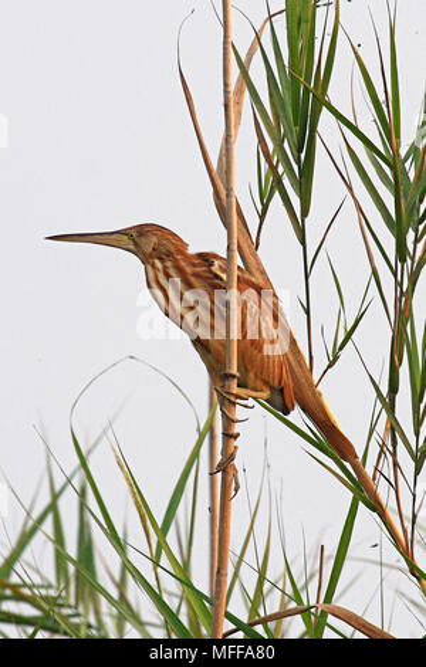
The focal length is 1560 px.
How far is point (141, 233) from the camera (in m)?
1.288
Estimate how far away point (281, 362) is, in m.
1.306
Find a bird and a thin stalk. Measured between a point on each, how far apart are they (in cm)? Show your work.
Bird: at (206, 311), depth ≈ 127.8 cm
Thin stalk: at (212, 484), depth ≈ 121.4 cm
Difference in the image plane ≈ 13.6 cm
Depth difference = 127.8 − 121.4 = 6.4 cm
Straight-line distance = √(difference in the image plane² + depth difference²) = √(13.6² + 6.4²) = 15.0 cm
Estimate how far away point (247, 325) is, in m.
1.317
